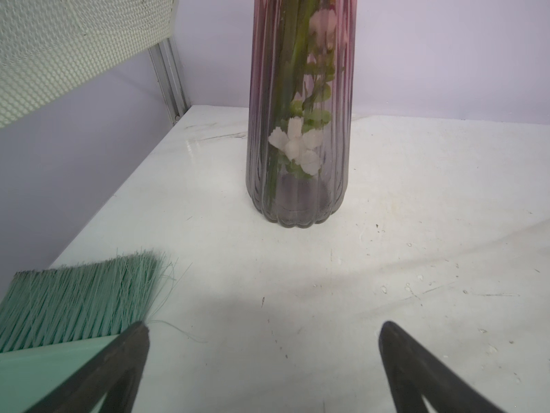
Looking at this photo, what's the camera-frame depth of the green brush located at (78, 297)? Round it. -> 7 in
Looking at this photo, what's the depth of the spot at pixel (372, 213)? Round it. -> 10 in
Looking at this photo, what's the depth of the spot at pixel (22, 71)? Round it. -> 5 in
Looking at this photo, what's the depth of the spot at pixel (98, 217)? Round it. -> 10 in
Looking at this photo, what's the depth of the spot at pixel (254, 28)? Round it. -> 6 in
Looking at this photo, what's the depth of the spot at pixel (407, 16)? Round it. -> 12 in
